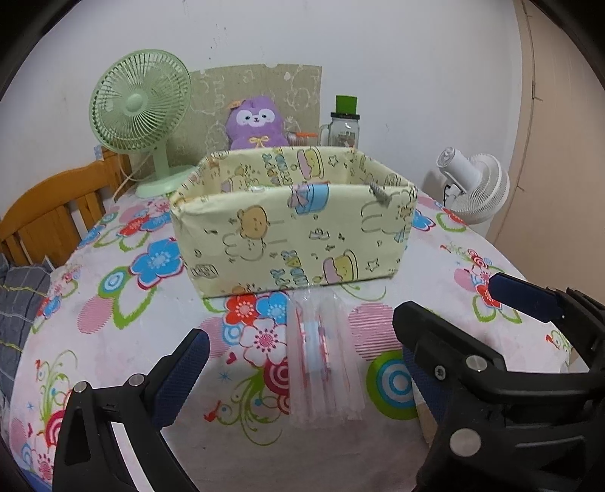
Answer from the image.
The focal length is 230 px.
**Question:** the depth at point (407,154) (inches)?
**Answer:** 27.6 inches.

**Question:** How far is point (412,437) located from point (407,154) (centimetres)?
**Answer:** 82.9 centimetres.

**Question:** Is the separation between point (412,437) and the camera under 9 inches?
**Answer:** Yes.

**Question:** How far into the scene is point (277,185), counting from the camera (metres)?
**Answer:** 0.287 metres.

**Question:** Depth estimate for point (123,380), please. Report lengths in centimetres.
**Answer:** 12.6 centimetres.

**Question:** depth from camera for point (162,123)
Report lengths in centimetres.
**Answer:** 31.5 centimetres.

